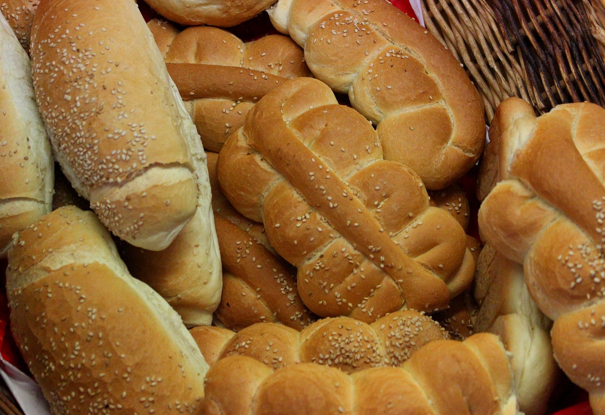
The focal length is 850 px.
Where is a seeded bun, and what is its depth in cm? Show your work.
Position in the image: (97, 324)
Opposite edges: (20, 232), (171, 412)
Size in the image = √((171 − 20)² + (412 − 232)²) = 235 px
Actual size ≈ 12.3 cm
Distance from the camera = focal length × actual size / size in the image = 850 × 12.3 / 235 = 44.5 cm
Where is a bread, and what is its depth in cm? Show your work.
Position in the image: (326, 342)
Opposite edges: (199, 346), (448, 337)
Size in the image = √((448 − 199)² + (346 − 337)²) = 249 px
Actual size ≈ 13.7 cm
Distance from the camera = focal length × actual size / size in the image = 850 × 13.7 / 249 = 46.8 cm
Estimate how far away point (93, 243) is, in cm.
45.7
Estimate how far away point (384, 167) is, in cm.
48.9
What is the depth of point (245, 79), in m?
0.531
